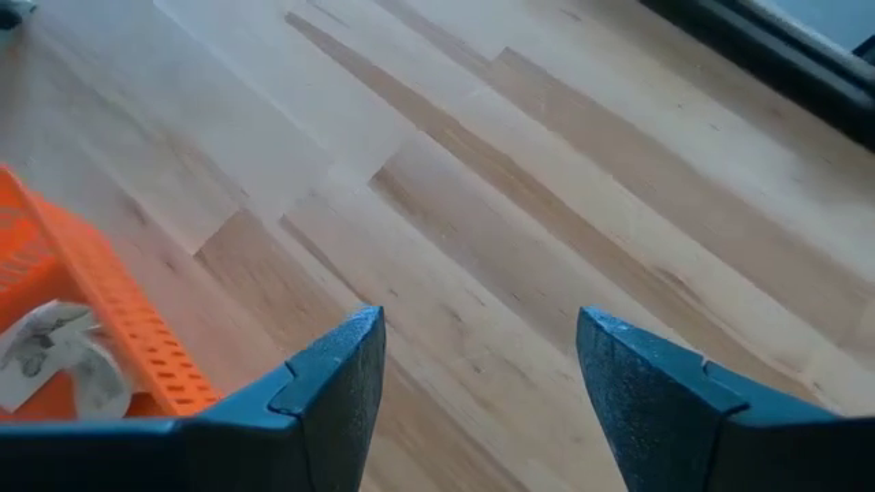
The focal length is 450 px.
how far ahead along the gripper direction is the orange bin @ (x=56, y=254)

7.0 centimetres

Which way to the orange bin from the tool tip, left or right?

left

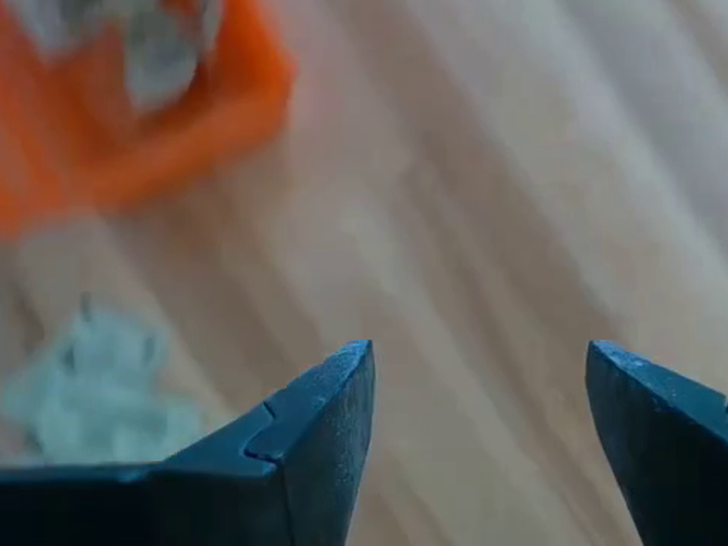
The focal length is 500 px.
how far ahead along the gripper direction is the orange bin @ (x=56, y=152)

10.3 centimetres

Which way to the orange bin from the tool tip, left or right?

left

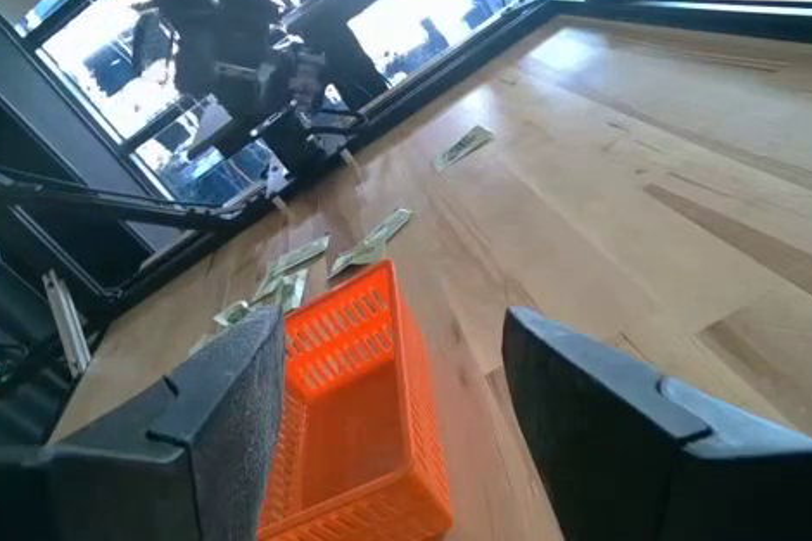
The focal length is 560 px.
how far ahead along the gripper direction is the orange bin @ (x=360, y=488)

6.9 centimetres

